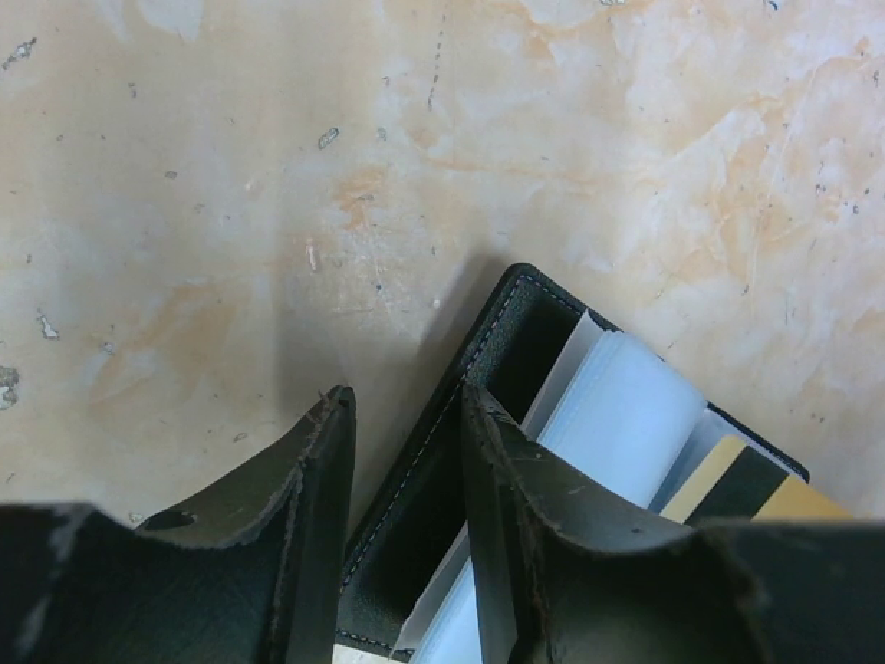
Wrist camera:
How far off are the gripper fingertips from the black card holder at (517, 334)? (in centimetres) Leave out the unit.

3.4

